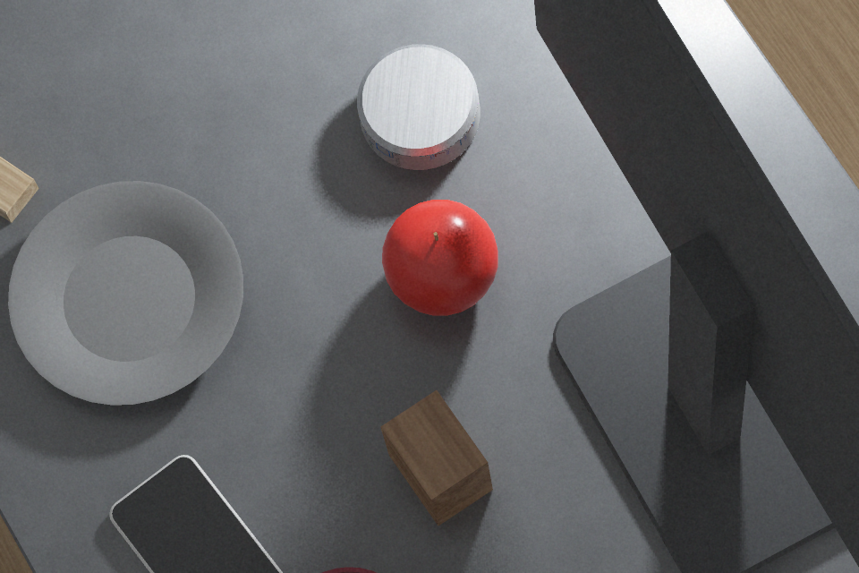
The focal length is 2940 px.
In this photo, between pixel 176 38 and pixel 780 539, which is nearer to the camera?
pixel 780 539

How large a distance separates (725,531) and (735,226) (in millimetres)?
348

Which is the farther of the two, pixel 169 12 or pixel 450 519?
pixel 169 12

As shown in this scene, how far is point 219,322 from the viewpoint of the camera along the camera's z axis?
202.9cm

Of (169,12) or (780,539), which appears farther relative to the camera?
(169,12)

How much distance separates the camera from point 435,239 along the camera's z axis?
1973mm

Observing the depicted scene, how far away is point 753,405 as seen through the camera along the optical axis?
198.7cm

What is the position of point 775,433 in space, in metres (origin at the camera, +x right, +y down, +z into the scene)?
(0.233, 0.099, 1.979)

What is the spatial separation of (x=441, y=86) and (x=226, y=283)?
0.667ft

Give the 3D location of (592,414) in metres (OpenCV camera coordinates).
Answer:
(0.111, 0.087, 1.994)

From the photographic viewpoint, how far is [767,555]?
6.404 feet

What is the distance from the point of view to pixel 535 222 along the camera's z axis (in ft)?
6.734

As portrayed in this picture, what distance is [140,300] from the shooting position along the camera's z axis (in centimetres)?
204.9

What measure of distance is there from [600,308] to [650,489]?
0.133m

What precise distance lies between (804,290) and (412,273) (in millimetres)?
446

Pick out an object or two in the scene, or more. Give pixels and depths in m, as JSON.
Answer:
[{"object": "block", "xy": [437, 457], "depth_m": 1.930}, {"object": "plate", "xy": [125, 293], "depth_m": 2.052}]

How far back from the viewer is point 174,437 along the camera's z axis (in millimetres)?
2019

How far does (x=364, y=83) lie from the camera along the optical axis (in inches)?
81.04
